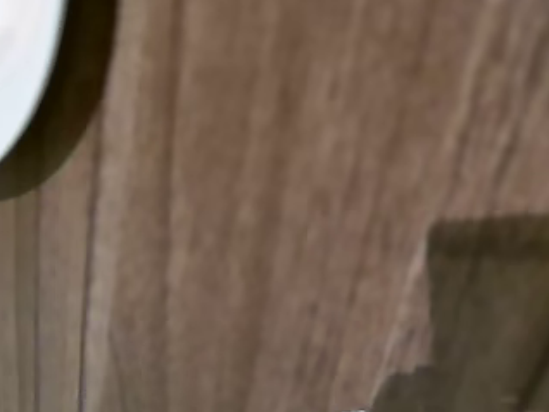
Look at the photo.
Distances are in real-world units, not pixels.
I'm wondering how far the point at (344, 112) is from the point at (542, 52). Reply in plain English.
Answer: It comes to 5 centimeters.
How far off is the point at (344, 112) from whoever took this picture? Reply in plain English.
Answer: 15 centimeters from the camera.
Depth to the point at (220, 74), please. Reply in plain English.
Answer: 17 centimeters.
Depth of the point at (114, 31) from the viewer? Reply in plain English.
Answer: Estimated at 19 centimeters.
The point at (542, 52) closer than the point at (321, 188)? Write 1 for yes and 0 for no.
Answer: 1
Farther one, the point at (499, 333) or the point at (171, 366)? Reply in plain English.
Answer: My answer is the point at (171, 366).
